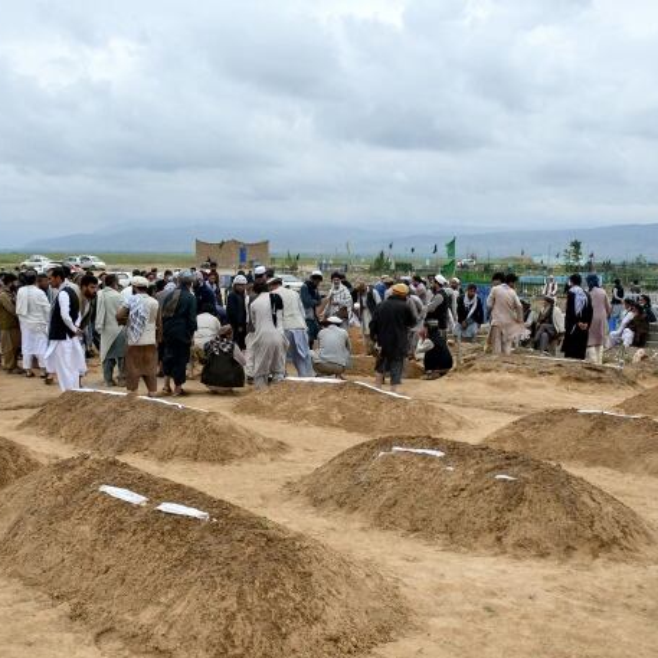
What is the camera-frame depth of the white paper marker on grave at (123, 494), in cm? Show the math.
Edge pixels: (99, 486), (147, 502)
Real span parallel to the image plane ≈ 33.3 cm
Apparent span = √((147 - 99)² + (502 - 486)²) = 51 px
Focal length ≈ 960 px
Depth = focal length · real span / apparent span = 960 · 33.3 / 51 = 626.8 cm
